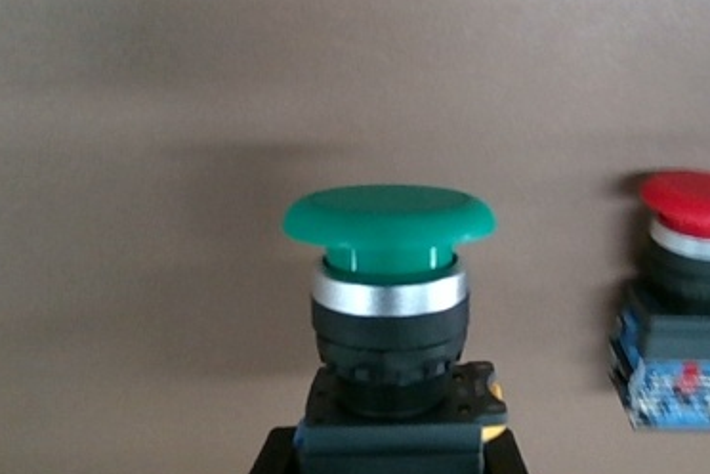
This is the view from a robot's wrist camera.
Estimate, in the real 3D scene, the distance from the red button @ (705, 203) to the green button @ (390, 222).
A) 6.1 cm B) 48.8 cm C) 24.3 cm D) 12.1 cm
D) 12.1 cm
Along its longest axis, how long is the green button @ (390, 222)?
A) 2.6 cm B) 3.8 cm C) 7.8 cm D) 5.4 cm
B) 3.8 cm
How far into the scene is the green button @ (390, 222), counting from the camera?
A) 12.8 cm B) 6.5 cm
A) 12.8 cm
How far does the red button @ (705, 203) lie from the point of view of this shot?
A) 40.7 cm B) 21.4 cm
B) 21.4 cm
